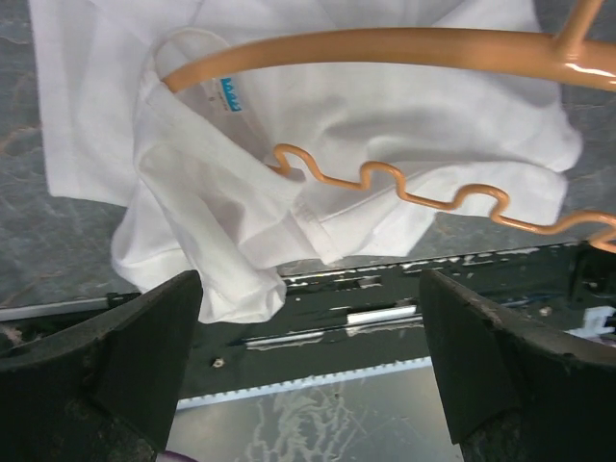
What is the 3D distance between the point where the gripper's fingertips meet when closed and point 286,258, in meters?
0.137

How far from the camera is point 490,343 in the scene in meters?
0.089

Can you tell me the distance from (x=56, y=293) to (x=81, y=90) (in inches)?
6.24

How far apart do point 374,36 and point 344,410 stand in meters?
0.388

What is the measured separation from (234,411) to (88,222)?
22.6cm

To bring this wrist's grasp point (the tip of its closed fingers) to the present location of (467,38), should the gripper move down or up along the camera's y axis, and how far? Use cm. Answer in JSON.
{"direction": "up", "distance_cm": 6.7}

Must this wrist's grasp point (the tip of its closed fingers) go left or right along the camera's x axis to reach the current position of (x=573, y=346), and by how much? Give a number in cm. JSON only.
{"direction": "right", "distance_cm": 5.5}

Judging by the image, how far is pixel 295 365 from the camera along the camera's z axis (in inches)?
14.45

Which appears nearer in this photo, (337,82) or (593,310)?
(337,82)

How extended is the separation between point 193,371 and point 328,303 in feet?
0.452

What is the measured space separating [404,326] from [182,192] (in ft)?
0.888

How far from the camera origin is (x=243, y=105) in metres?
0.263

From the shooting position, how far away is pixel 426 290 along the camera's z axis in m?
0.137

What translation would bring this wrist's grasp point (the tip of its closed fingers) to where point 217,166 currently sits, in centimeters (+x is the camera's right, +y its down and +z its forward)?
(-4.9, -5.3, 5.1)

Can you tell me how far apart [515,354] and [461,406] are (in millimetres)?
37

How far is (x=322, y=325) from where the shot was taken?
0.360 m

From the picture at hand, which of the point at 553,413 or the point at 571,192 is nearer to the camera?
the point at 553,413

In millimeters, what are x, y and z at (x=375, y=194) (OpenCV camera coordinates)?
(44, -25, 270)

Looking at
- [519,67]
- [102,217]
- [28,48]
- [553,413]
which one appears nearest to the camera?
[553,413]

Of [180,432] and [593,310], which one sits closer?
[180,432]

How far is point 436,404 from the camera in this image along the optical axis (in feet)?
1.408

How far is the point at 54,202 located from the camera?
10.78 inches

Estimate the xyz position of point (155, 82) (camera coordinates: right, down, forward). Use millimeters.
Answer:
(-71, -67, 168)

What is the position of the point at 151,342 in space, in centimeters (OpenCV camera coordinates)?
(-4.5, 3.1, 10.2)

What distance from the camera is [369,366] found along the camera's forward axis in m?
0.388

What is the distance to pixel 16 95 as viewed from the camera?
0.246 m

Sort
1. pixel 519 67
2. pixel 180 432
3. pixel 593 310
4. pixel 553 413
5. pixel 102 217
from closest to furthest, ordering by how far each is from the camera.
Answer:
pixel 553 413, pixel 519 67, pixel 102 217, pixel 180 432, pixel 593 310
